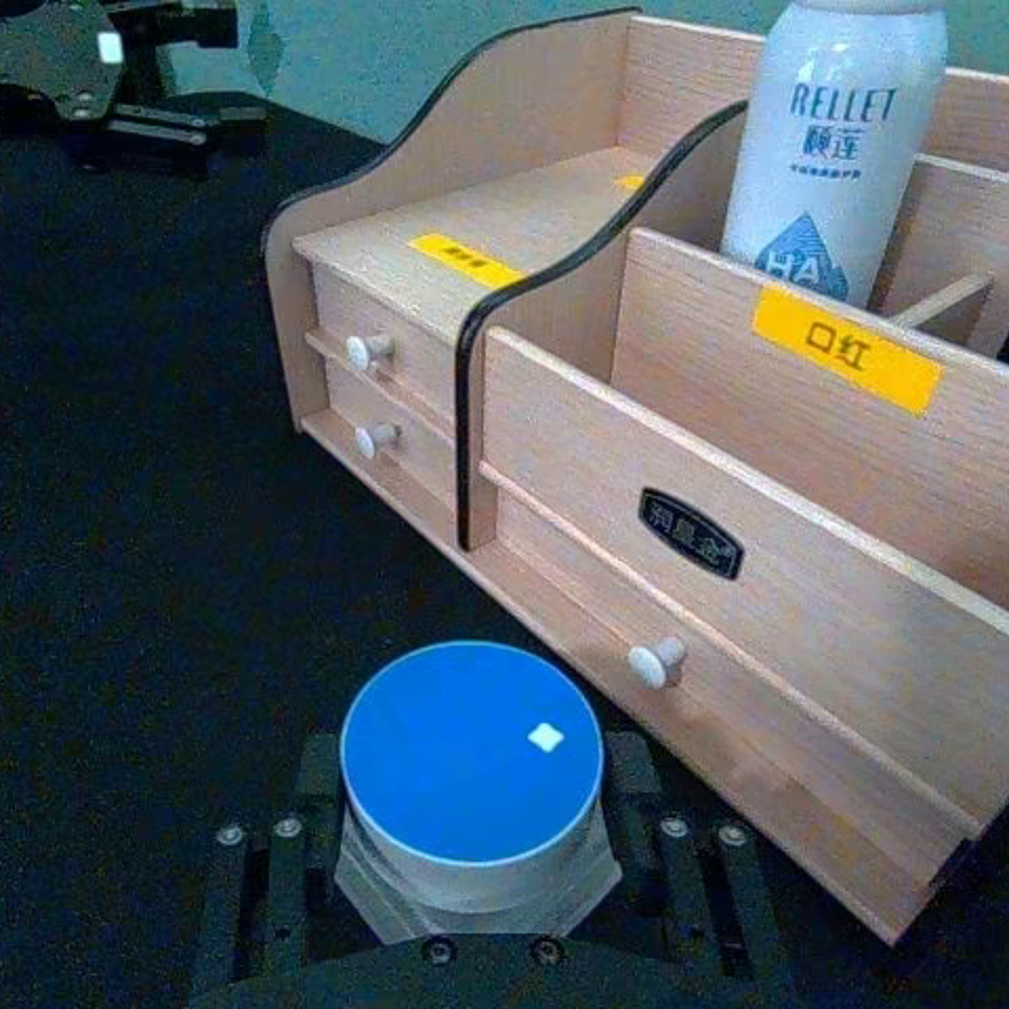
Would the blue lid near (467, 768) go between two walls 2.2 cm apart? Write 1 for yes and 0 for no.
0

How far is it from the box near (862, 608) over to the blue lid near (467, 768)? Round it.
about 9 cm

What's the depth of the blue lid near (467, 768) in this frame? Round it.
about 15 cm

